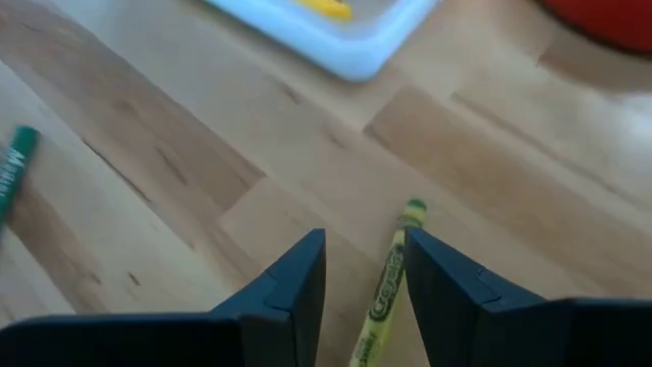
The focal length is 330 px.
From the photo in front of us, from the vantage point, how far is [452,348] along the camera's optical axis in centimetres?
6.9

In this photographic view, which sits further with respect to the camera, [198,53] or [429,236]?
[198,53]

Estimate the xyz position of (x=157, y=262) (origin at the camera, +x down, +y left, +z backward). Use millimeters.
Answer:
(31, 72, -134)

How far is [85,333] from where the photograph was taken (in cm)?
3.5

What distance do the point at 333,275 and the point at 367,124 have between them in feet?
0.24

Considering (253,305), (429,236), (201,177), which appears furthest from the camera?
(201,177)

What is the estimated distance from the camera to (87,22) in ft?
0.66

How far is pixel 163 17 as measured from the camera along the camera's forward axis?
0.654ft

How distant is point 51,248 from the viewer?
13.9cm

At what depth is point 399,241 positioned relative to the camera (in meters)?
0.13

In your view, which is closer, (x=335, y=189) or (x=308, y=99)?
(x=335, y=189)

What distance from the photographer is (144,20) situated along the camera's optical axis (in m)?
0.20

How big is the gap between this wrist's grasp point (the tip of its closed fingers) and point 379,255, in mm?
24

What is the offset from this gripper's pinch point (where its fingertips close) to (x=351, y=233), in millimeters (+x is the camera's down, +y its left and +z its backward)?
(1, 3, -26)

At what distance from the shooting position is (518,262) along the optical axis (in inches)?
4.99

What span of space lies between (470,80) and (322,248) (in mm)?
126

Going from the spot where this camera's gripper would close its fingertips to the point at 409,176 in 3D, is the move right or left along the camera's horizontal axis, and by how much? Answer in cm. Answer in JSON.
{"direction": "right", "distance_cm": 2.3}

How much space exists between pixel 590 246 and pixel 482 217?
0.04m

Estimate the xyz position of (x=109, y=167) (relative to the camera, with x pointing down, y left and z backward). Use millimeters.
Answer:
(-9, 106, -155)

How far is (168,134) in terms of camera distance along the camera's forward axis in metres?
0.16

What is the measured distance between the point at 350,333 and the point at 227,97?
0.416 ft

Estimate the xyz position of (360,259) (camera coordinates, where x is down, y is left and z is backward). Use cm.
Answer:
(2.9, -1.1, -13.1)

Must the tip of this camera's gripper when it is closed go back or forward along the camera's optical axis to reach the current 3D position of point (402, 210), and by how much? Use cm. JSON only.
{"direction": "forward", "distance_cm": 2.9}

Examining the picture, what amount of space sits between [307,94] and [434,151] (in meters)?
0.07

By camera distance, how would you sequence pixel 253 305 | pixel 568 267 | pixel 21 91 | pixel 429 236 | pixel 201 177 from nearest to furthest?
pixel 253 305
pixel 429 236
pixel 568 267
pixel 201 177
pixel 21 91

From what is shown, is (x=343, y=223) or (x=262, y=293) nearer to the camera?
(x=262, y=293)

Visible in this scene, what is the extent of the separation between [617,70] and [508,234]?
0.11m
